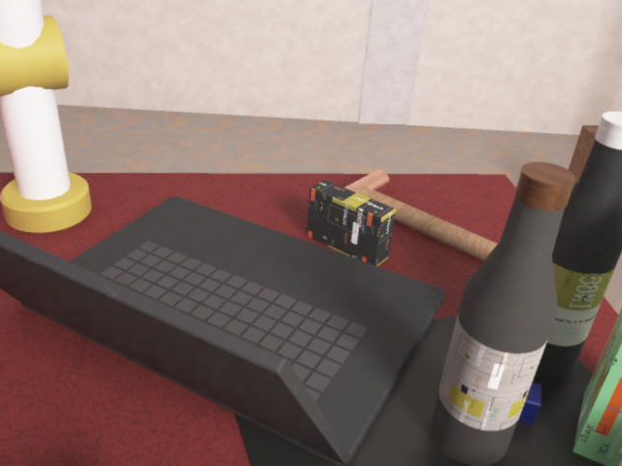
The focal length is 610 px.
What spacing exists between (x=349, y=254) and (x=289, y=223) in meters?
0.10

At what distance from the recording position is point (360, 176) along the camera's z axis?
85.9 cm

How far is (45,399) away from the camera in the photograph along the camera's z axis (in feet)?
1.60

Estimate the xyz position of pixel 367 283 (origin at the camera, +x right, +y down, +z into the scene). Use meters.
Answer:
(0.058, 0.052, 0.627)

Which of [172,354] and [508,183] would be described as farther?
[508,183]

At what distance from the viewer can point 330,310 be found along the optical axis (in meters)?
0.59

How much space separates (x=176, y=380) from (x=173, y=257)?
0.562 feet

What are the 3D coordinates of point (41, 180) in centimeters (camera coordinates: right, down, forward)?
(-30.2, -5.9, 67.3)

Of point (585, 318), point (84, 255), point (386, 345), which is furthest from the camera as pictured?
point (84, 255)

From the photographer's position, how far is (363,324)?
1.881 feet

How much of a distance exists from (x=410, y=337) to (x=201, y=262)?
0.749 ft

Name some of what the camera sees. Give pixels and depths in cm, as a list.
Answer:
- laptop [227, 287]: 60.5 cm
- bottle [590, 240]: 47.2 cm
- box [350, 222]: 66.7 cm

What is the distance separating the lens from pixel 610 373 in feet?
1.43

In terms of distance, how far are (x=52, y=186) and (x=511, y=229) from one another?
1.698ft

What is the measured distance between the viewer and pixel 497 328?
0.40m

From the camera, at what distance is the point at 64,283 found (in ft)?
1.10

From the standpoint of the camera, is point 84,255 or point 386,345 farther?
point 84,255

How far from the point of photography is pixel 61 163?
2.246 ft
